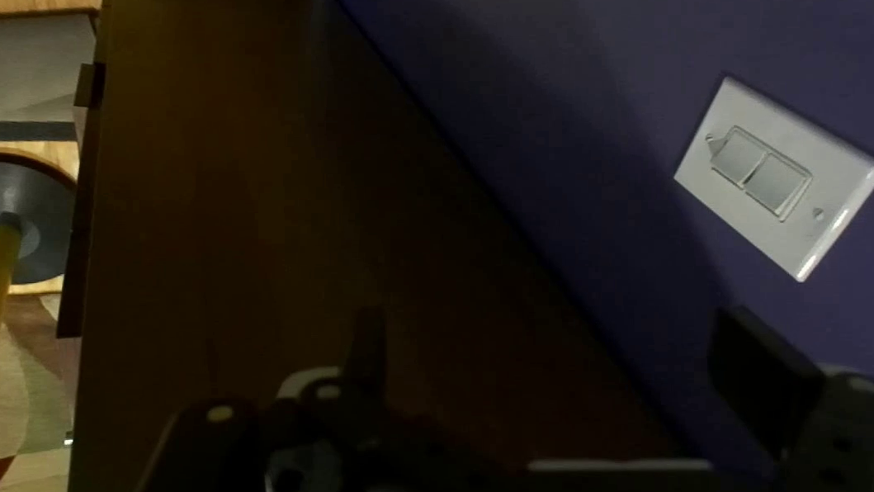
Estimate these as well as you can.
estimated width of the white light switch @ [783, 179] - 7.7 centimeters.
the white light switch @ [783, 179] depth - 36.6 centimeters.
